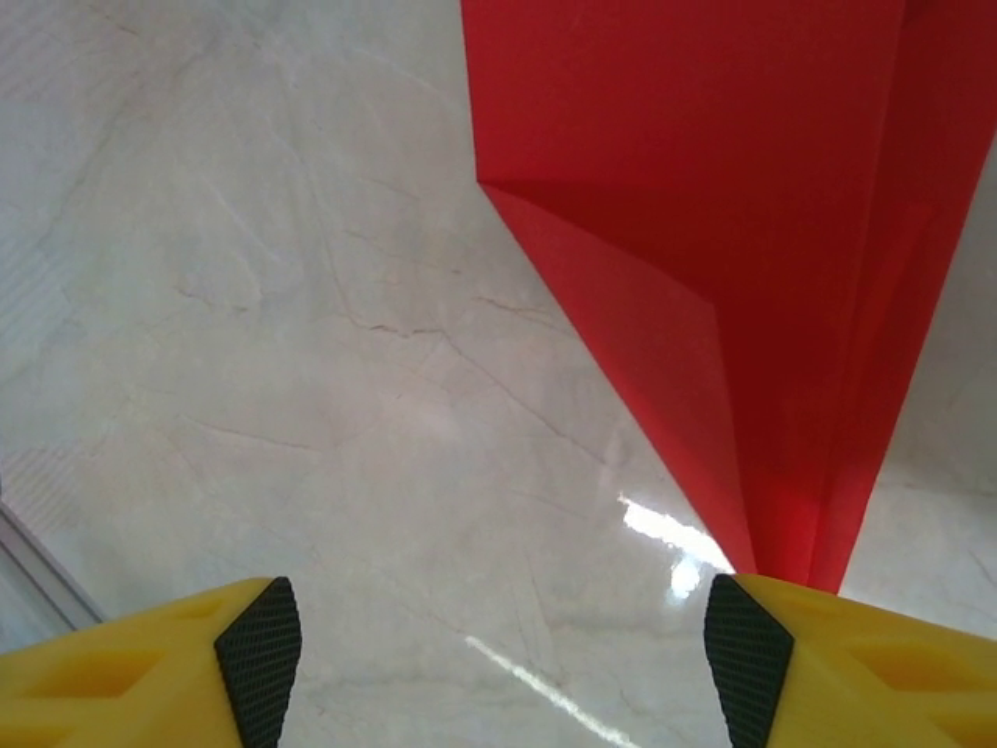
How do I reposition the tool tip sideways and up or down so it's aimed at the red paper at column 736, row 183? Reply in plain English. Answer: 4.7 cm right and 5.4 cm up should do it.
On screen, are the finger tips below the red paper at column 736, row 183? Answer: Yes.
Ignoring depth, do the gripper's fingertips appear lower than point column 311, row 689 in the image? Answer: No.
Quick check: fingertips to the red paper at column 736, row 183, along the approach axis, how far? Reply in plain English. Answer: 5.7 cm ahead.
